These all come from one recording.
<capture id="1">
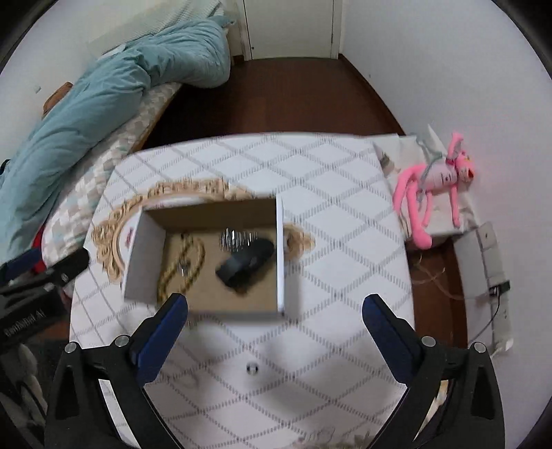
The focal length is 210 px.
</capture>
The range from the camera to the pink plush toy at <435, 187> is 55.4 cm.
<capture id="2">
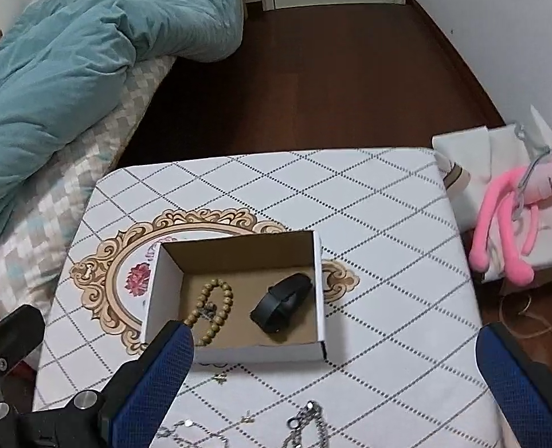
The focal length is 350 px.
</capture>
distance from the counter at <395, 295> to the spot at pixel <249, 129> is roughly 102.0 cm
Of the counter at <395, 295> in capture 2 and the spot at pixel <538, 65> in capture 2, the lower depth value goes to the counter at <395, 295> in capture 2.
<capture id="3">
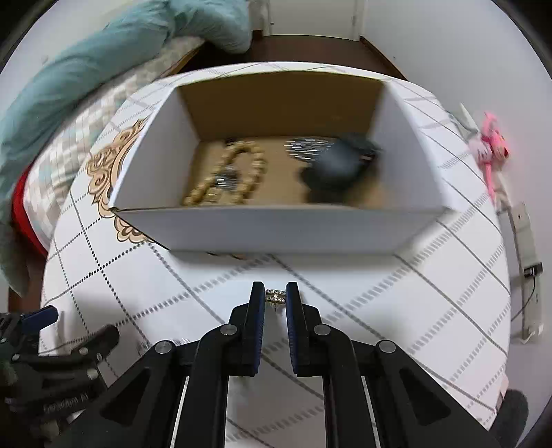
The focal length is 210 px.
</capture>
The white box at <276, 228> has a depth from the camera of 10.3 cm.
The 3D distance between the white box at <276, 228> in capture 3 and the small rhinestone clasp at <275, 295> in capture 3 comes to 5.0 cm.
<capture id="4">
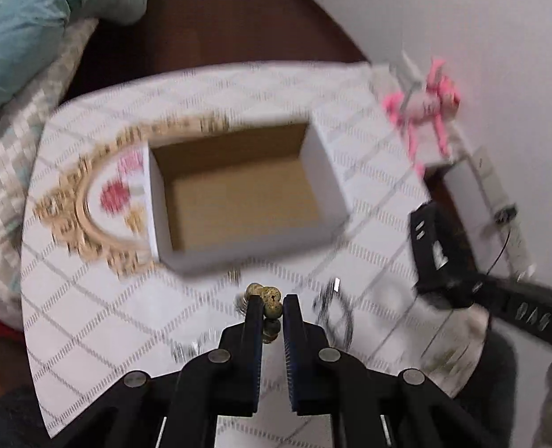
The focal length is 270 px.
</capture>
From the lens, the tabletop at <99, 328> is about 23.2 cm away.
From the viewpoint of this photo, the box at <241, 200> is 30.5 cm away.
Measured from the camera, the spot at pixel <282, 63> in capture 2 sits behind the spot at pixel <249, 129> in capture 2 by 25.9 cm.
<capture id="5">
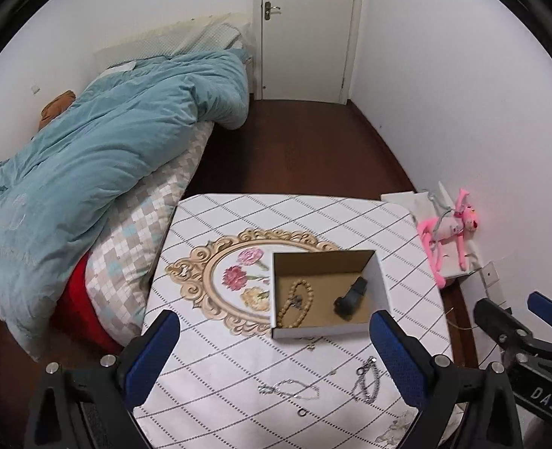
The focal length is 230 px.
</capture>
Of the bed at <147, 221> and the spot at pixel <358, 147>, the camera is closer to the bed at <147, 221>.
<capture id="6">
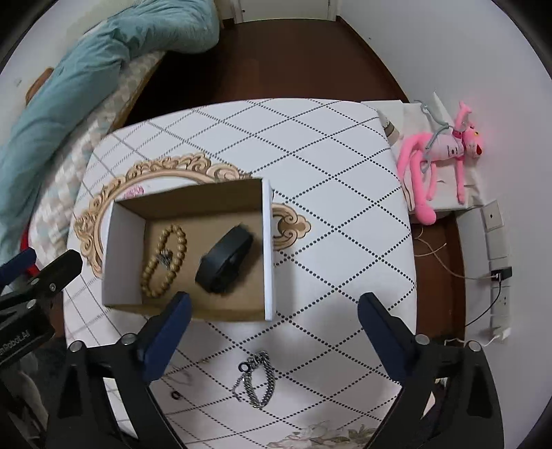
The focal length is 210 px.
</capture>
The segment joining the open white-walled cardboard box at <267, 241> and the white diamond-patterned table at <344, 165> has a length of 16.4 cm.
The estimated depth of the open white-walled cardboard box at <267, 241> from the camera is 16.6 cm.
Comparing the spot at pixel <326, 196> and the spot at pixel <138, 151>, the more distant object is the spot at pixel <138, 151>.
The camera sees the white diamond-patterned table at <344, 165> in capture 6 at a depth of 25.7 cm.
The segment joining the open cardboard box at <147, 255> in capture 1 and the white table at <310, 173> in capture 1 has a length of 27.0 cm.
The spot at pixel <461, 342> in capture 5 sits 66.4 cm from the camera.
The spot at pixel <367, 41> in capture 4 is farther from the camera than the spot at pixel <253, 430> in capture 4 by 77.2 cm.
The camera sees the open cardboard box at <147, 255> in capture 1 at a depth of 24.1 cm.
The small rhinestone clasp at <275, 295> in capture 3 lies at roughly 13.0 cm from the camera.
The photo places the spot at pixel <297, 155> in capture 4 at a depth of 33.4 cm.
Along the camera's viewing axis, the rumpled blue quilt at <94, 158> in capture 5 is 35.3 cm out.
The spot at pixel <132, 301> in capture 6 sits 20.8 cm from the camera.
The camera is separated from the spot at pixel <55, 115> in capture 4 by 31.9 cm.
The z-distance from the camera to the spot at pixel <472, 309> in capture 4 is 34.4 cm.
